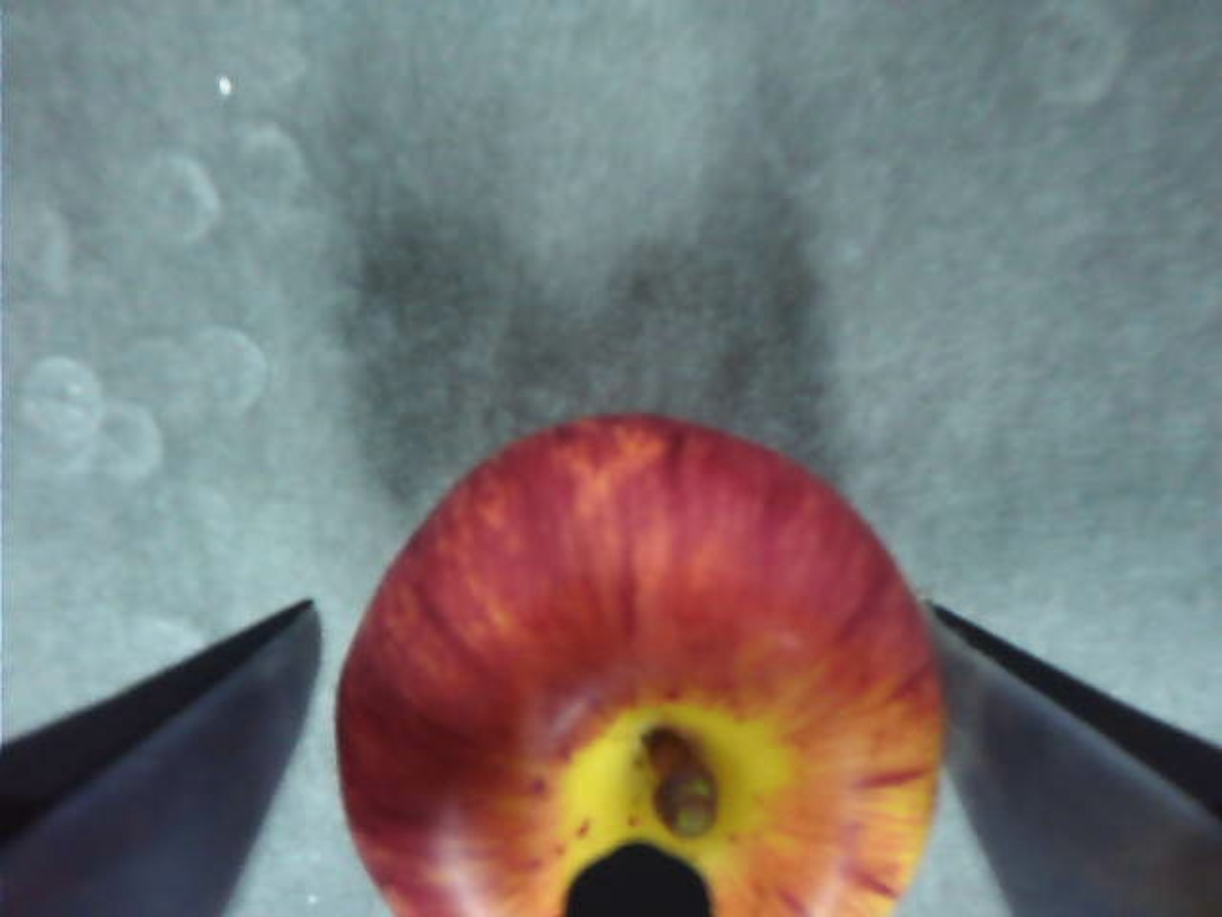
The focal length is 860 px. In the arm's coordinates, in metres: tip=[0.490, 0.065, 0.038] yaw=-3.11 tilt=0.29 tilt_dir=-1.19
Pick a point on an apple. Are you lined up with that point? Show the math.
Apple: at (642, 635)
Going straight down, the gripper lands at: (625, 622)
Gap right in the image ≈ 0.005 m
Gap up in the image ≈ 0.011 m
Image right, in the arm's axes = (cos(yaw), sin(yaw)) = (cos(-3.11), sin(-3.11)) = (-1.000, -0.032)
Image up, in the arm's axes = (-sin(yaw), cos(yaw)) = (0.032, -1.000)
Move = gap right × image right + gap up × image up = 0.005 × (-1.000, -0.032) + 0.011 × (0.032, -1.000) = (-0.005, -0.011) m
Goal = tip + move = (0.490, 0.065) + (-0.005, -0.011) = (0.485, 0.054) m
Length of the move = √((-0.005)² + (-0.011)²) = 0.012 m
Lined up (within 0.02 m)? 0.012 < 0.02, so yes
